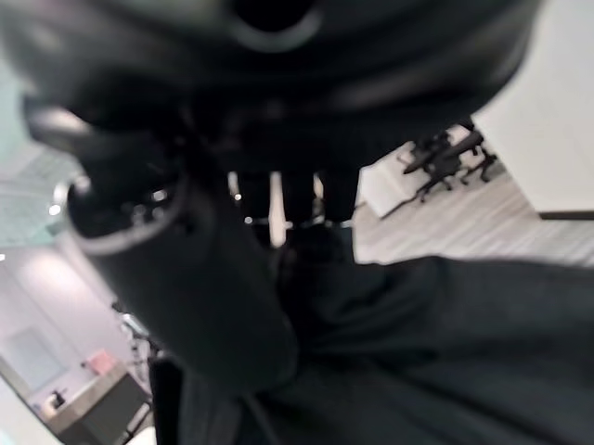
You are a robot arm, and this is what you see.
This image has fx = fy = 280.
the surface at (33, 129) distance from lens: 7 cm
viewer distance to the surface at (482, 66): 6 cm
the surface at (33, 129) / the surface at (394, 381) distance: 12 cm
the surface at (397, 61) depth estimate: 6 cm
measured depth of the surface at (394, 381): 9 cm
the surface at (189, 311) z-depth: 8 cm
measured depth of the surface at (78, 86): 6 cm
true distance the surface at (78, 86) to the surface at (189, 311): 6 cm
